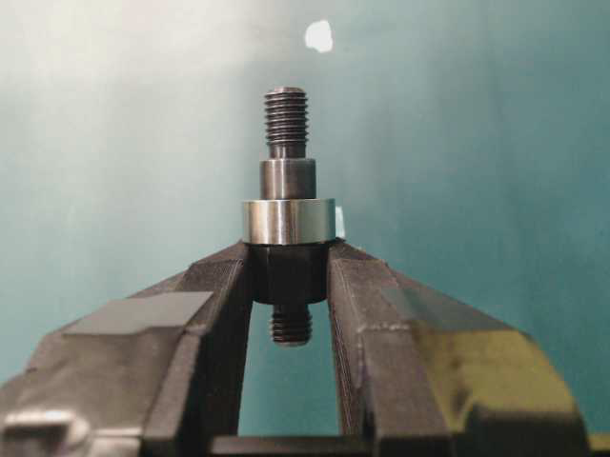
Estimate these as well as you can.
> how far away is the spot at pixel [108, 209] from the camera in this shot
Round it. Answer in a sentence.
It's about 25 cm away.
> Along the viewing direction, how far away is the washer at [288, 220]? Round it. Answer in a sentence.
It's roughly 14 cm from the lens.
> From the camera's point of view, is the spot at pixel [486, 395] or the spot at pixel [53, 300] farther away? Answer in a sentence.
I think the spot at pixel [53, 300].
> Less than 19 cm from the camera: is that where the spot at pixel [294, 229] is?
Yep
> The spot at pixel [116, 120] — depth? Round it. Answer in a sentence.
I'd estimate 27 cm.
> What is the distance between the spot at pixel [67, 95] and the washer at [288, 220], measured point to point? Round it. Tell me briefly.
Just about 18 cm.
> What's the z-distance of the spot at pixel [565, 372] from the camera? Round it. Answer in a sentence.
It's about 22 cm away.
